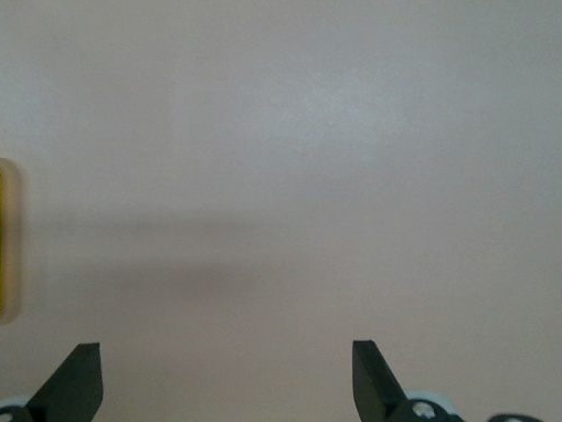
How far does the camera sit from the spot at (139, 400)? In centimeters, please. Around 69 cm
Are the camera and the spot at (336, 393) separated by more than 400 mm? Yep
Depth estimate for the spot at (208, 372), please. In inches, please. Around 27 in
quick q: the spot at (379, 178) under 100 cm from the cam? Yep
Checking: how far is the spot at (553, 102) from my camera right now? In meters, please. Around 0.64 m
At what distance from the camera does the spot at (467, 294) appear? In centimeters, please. Around 68 cm
